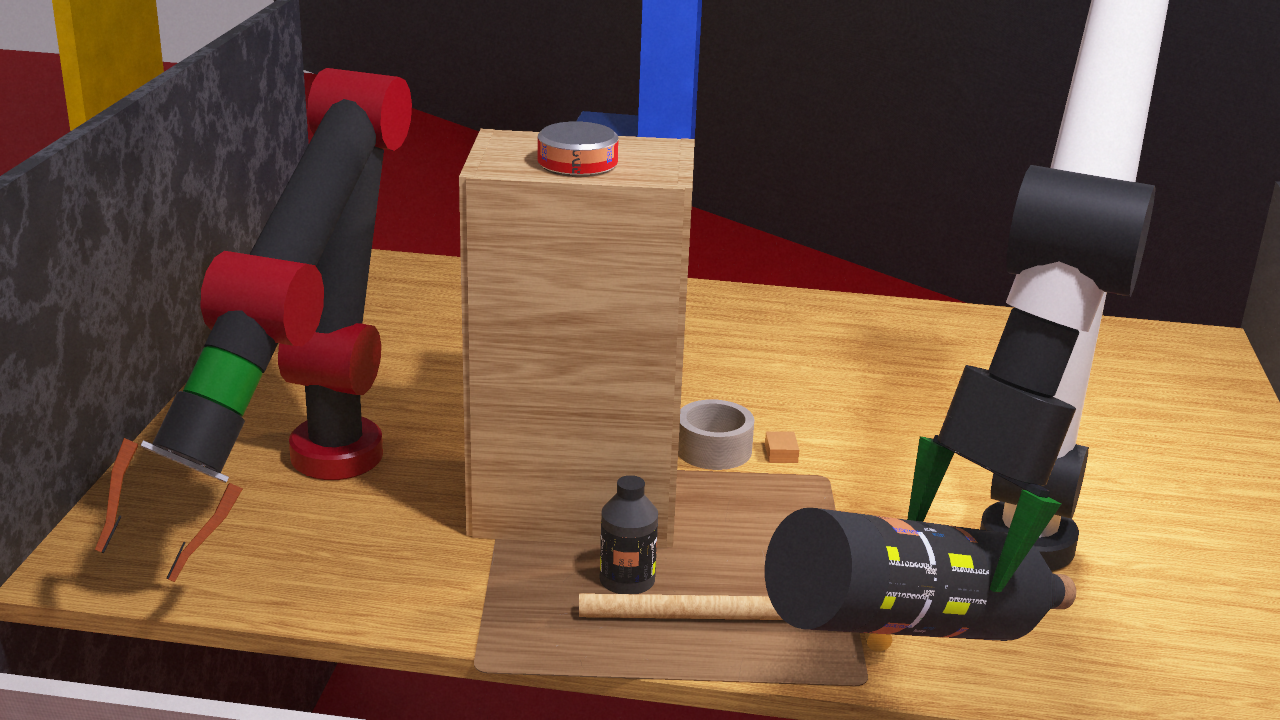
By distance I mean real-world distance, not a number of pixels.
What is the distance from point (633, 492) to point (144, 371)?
0.714 metres

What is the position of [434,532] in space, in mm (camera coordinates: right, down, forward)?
(-239, 201, 1747)

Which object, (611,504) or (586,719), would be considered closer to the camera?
(611,504)

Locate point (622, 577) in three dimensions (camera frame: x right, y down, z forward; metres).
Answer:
(-0.019, 0.238, 1.638)

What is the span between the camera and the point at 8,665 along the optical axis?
5.433 ft

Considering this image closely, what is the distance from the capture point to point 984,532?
1.195 m

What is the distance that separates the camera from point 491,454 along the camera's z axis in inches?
66.40

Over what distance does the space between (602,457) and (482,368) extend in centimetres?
17.0

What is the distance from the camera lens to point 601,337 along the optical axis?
1.614 metres

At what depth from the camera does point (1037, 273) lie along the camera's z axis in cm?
112.2

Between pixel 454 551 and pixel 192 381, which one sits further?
pixel 454 551

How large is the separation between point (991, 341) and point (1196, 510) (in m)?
0.489

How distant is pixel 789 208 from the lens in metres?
4.839

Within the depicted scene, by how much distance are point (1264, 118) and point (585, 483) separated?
2.686m

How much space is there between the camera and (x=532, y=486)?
5.587ft

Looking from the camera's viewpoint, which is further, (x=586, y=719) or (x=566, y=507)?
(x=586, y=719)

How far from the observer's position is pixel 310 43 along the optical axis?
6.328 metres
